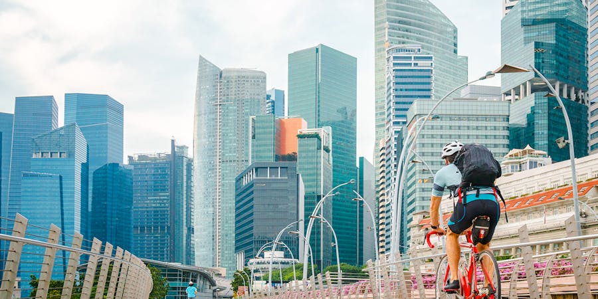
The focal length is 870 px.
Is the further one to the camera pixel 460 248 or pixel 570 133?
pixel 570 133

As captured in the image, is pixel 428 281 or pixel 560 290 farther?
pixel 428 281

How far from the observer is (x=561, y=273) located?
536 inches

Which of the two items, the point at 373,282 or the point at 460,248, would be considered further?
the point at 373,282

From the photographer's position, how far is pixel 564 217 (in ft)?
219

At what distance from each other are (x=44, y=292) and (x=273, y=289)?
29010mm

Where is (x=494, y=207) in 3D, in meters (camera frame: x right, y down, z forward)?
(1.94, 0.58, 8.66)

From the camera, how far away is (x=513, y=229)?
74.9 metres

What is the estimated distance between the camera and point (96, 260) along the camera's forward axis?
43.2ft

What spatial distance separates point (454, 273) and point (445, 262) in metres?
0.92

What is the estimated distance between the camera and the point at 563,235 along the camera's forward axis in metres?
65.1

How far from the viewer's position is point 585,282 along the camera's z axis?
798cm

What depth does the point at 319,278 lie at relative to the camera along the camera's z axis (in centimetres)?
2111

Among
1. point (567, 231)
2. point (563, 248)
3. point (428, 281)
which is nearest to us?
point (567, 231)

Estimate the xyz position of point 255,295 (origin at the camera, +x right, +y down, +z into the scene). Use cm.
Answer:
(-227, 761, 4556)

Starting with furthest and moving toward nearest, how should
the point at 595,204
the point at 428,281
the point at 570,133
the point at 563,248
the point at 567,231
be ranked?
the point at 595,204 → the point at 563,248 → the point at 570,133 → the point at 428,281 → the point at 567,231

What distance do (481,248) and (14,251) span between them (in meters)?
4.60

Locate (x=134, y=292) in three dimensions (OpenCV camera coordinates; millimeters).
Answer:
(-4223, 3677, 22422)

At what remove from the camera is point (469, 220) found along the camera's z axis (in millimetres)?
8766

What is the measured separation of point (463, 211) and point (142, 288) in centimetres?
2030

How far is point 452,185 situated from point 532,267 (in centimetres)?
139

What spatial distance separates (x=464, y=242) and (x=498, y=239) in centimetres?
6893

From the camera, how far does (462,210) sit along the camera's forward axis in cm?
878
